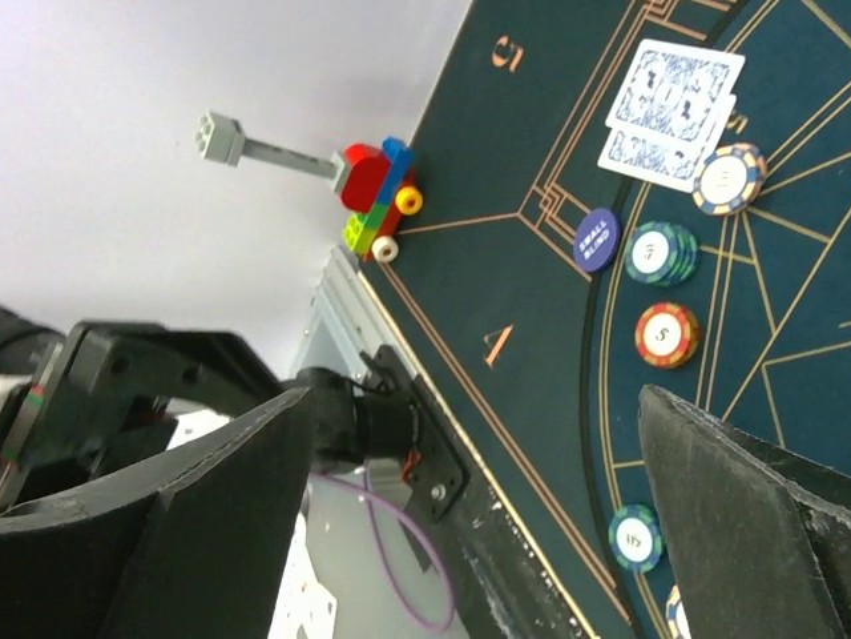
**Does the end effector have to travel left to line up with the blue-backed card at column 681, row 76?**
nope

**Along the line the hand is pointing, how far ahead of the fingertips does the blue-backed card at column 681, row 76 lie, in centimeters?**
30.8 cm

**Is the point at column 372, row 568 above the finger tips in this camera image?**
nope

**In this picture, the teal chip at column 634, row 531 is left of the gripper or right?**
right

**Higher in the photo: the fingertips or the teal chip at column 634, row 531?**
the fingertips

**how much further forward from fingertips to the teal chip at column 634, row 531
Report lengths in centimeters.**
7.8 cm

